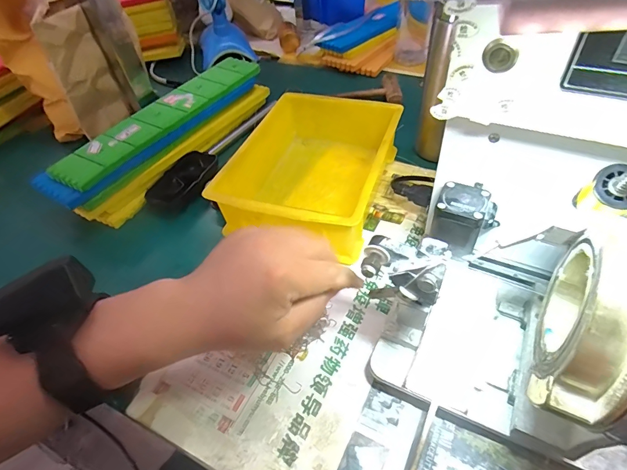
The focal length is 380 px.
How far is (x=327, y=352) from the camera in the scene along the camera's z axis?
0.356m

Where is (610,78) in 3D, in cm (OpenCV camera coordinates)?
(16.8, -8.9, 20.6)

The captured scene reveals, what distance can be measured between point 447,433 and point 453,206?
0.609ft

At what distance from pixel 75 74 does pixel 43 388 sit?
0.410 meters

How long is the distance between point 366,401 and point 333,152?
1.185 ft

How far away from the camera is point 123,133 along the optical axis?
497 mm

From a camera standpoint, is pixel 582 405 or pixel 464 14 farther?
pixel 464 14

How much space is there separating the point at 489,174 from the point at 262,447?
0.302 m

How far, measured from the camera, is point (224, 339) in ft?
0.861

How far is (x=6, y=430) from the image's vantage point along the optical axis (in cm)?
26.7

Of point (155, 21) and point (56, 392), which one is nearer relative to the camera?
point (56, 392)

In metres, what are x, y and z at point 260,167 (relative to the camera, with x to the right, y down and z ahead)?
(-0.068, -0.089, 0.501)

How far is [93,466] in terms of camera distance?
1.024 meters

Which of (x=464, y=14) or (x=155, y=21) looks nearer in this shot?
(x=464, y=14)

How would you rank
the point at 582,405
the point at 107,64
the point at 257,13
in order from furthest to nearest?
the point at 257,13 > the point at 107,64 > the point at 582,405

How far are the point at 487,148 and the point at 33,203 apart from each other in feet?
2.015

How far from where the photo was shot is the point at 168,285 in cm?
28.1

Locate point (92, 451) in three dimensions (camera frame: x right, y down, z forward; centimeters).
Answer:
(-58.9, 57.8, 102.8)

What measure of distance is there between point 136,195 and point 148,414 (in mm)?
284

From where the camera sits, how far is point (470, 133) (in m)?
0.311

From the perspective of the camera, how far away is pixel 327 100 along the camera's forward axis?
0.547 metres

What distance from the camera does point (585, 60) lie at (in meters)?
0.206

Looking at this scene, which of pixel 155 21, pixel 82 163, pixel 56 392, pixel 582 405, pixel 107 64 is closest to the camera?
pixel 582 405
